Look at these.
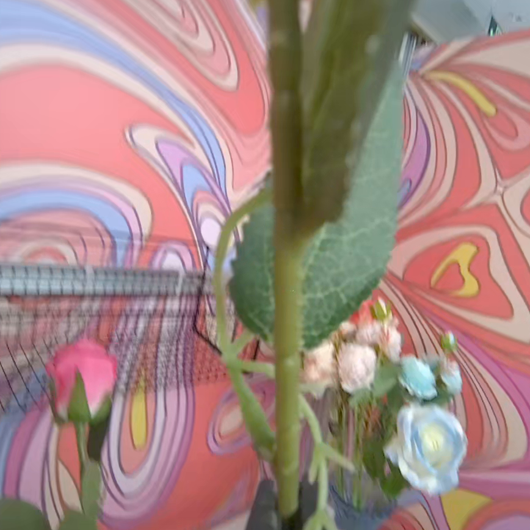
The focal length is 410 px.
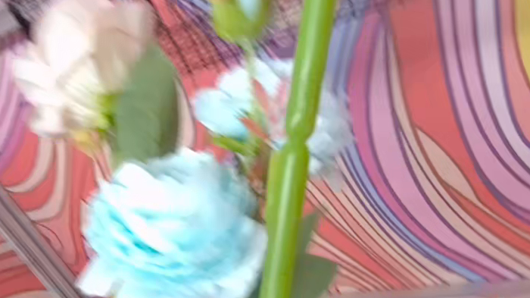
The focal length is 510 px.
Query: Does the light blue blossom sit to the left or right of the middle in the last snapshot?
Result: Left
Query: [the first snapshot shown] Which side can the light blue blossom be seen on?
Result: Right
